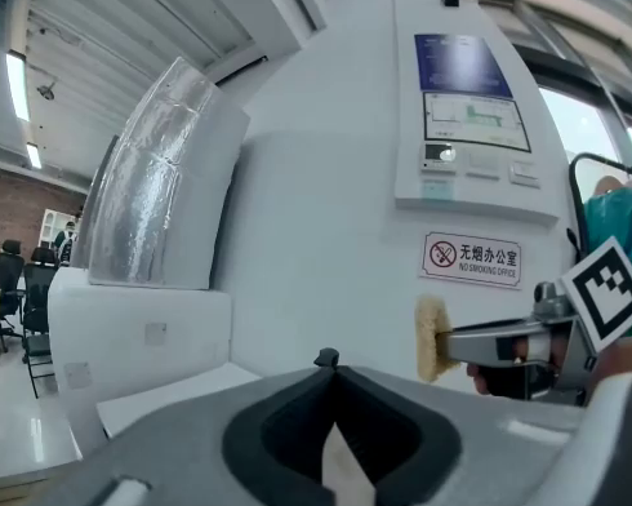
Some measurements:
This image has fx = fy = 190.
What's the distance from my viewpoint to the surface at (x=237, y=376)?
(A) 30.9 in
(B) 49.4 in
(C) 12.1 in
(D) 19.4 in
(D) 19.4 in
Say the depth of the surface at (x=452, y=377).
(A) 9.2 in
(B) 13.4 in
(B) 13.4 in
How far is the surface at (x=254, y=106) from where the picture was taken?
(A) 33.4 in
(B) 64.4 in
(A) 33.4 in
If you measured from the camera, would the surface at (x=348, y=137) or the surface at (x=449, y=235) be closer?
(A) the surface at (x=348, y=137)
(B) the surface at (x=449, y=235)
(B) the surface at (x=449, y=235)
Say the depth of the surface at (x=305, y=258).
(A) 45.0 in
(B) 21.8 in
(B) 21.8 in
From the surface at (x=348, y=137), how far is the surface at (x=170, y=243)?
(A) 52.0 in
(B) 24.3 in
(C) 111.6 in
(B) 24.3 in
